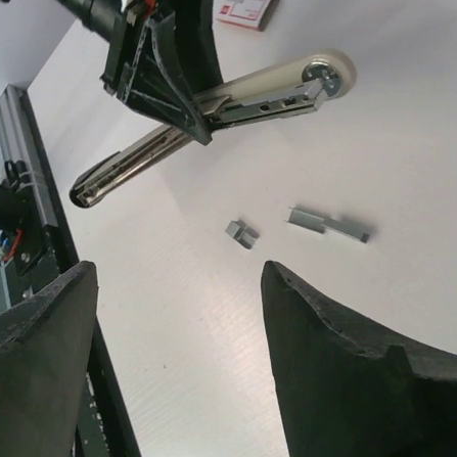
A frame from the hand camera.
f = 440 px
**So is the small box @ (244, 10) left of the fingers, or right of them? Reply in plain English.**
Right!

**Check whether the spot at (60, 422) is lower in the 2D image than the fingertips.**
Yes.

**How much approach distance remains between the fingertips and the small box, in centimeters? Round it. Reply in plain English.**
38 cm forward.

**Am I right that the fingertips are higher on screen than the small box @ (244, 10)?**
No.

